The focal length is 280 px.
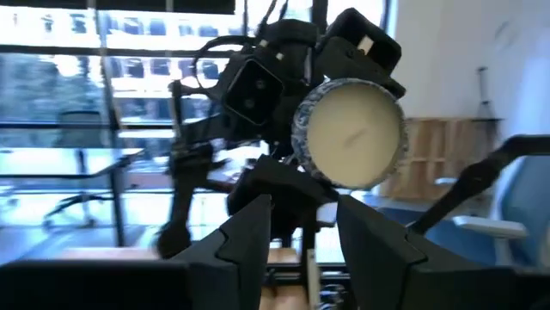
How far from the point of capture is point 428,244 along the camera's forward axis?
0.066m

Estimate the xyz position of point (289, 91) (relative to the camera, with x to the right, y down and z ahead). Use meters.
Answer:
(0.010, -0.056, 0.235)

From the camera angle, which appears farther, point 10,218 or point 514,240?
point 10,218

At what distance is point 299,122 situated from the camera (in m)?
0.155

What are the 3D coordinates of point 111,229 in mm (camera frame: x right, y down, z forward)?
(-1575, 677, 2613)

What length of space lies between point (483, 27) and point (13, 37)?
4858 mm

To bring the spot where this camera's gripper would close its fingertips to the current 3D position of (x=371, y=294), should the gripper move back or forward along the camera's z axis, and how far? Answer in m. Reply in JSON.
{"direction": "back", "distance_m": 0.034}

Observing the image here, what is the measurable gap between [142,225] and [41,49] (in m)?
2.289

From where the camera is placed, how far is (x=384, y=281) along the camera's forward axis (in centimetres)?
6.8

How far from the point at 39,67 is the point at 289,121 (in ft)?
13.286

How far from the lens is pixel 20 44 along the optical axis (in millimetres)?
3027

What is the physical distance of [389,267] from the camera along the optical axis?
65 mm

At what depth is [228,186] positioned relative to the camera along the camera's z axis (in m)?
1.116

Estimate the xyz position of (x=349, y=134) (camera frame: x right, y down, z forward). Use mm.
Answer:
(39, -13, 153)

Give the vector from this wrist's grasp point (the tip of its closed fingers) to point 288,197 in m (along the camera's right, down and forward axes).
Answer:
(-0.002, 0.010, 0.093)

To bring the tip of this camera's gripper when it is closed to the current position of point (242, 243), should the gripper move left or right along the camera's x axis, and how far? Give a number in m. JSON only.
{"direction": "left", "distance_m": 0.018}

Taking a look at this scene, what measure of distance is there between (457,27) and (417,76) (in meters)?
0.543

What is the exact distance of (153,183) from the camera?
3.358 m

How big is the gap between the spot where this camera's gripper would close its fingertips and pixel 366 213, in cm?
3.0

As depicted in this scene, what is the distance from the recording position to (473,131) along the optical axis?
3.169m

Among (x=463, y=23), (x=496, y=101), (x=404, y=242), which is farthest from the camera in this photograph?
(x=496, y=101)

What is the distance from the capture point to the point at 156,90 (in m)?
3.264

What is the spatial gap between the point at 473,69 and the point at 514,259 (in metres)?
2.212

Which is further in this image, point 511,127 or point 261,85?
point 511,127

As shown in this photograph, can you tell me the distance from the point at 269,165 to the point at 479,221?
1.399 m

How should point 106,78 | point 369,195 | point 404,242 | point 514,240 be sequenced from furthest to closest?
point 369,195
point 106,78
point 514,240
point 404,242

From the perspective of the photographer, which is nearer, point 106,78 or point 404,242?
point 404,242
